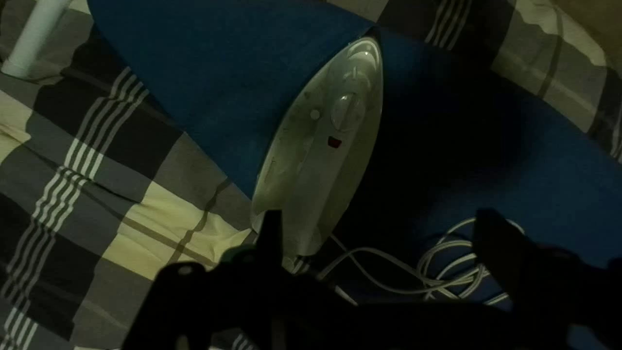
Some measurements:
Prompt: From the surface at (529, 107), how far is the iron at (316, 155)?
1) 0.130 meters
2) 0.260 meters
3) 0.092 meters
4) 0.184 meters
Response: 2)

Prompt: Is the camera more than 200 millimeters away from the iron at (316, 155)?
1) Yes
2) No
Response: 1)

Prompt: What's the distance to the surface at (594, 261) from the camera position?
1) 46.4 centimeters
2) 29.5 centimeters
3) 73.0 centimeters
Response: 1)

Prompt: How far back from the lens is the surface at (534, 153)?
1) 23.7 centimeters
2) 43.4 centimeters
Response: 2)

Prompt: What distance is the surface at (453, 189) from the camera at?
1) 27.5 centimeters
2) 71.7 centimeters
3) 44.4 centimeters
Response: 3)

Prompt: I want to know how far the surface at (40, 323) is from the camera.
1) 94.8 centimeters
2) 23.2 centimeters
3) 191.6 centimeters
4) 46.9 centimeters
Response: 4)

